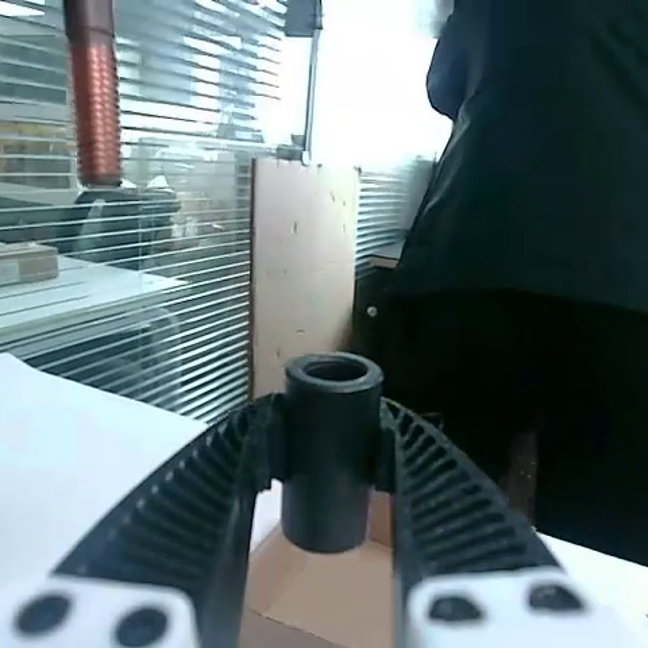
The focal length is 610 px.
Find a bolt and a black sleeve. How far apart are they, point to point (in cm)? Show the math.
Bolt: at (95, 88), depth ≈ 12.7 cm
Black sleeve: at (332, 461), depth ≈ 13.3 cm
Offset in the image plane ≈ 9.3 cm
Depth offset = 13.3 - 12.7 = 0.6 cm
Straight-line distance = √(offset in the image plane² + depth offset²) = √(9.3² + 0.6²) = 9.3 cm
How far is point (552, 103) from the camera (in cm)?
71.1
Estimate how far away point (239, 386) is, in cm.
125.6
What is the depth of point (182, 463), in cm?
11.0
